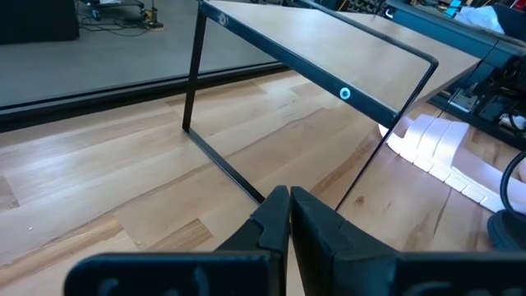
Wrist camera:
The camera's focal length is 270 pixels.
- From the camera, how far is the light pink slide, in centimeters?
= 42.2
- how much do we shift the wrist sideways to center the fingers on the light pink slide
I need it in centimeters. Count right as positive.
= 24.0
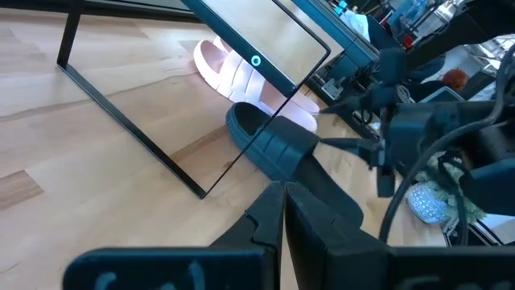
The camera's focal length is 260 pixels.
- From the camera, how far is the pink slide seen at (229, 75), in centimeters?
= 40.7
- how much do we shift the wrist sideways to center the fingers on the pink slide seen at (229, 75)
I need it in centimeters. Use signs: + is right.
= -5.8
